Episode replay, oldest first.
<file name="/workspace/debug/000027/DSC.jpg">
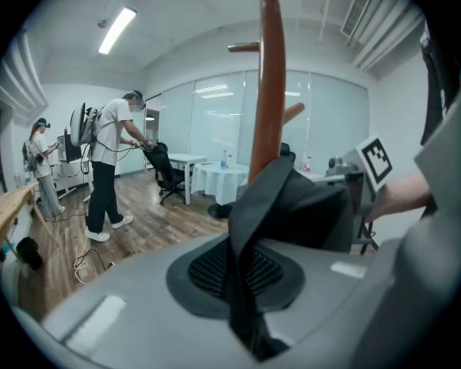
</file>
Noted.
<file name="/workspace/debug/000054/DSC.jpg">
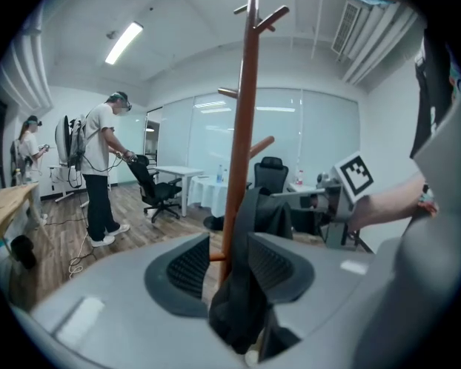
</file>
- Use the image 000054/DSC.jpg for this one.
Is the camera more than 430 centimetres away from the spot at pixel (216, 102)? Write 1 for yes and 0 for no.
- 0
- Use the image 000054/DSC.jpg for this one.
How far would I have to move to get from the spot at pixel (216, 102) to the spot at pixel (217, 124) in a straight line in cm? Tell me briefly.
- approx 49 centimetres
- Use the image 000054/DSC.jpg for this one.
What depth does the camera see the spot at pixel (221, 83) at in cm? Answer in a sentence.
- I'd estimate 183 centimetres.
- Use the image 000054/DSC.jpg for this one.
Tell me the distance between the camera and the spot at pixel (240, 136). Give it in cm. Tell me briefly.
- About 17 centimetres.
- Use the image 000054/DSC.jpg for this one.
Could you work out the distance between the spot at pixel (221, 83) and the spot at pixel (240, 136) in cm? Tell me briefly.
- Best guess: 261 centimetres.
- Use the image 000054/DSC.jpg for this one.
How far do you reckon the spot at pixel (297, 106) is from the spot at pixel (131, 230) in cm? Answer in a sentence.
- It comes to 327 centimetres.
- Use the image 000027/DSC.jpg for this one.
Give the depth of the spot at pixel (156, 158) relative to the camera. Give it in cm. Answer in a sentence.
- It's 139 centimetres away.
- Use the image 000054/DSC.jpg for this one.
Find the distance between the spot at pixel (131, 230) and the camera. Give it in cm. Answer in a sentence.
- It's roughly 122 centimetres from the lens.
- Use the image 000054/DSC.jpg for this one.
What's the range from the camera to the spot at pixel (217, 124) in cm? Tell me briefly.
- Close to 204 centimetres.
